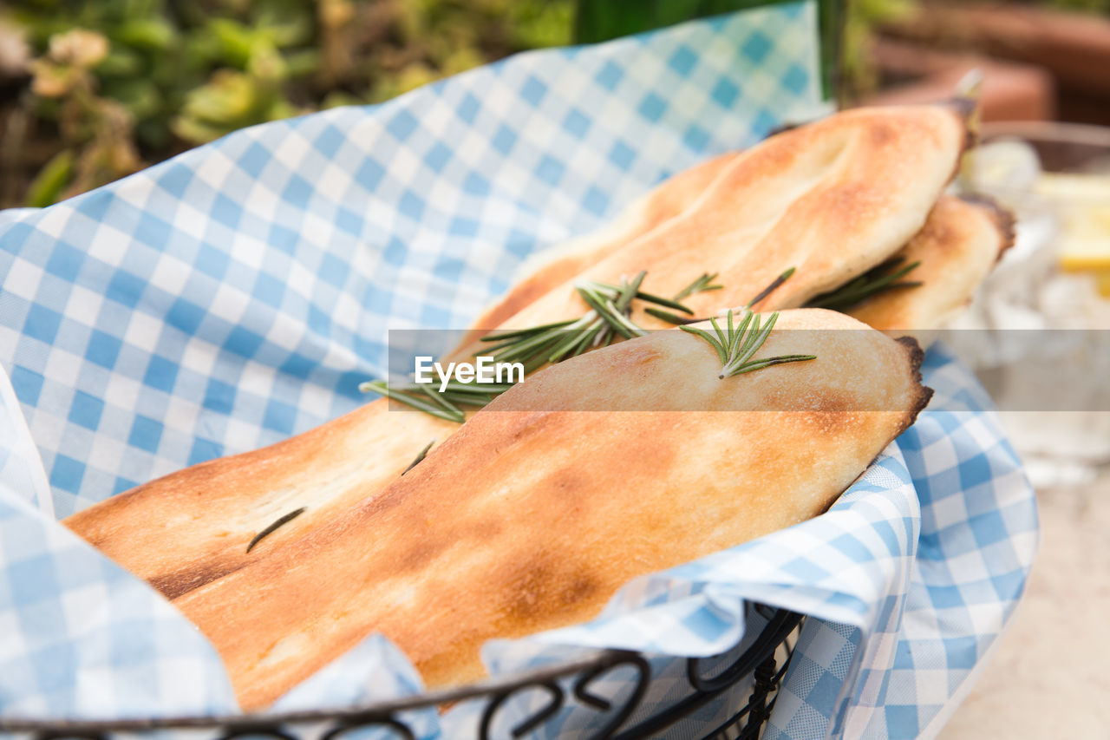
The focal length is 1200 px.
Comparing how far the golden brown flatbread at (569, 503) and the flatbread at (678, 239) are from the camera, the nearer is the golden brown flatbread.
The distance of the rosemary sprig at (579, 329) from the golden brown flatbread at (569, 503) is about 8.5 cm.
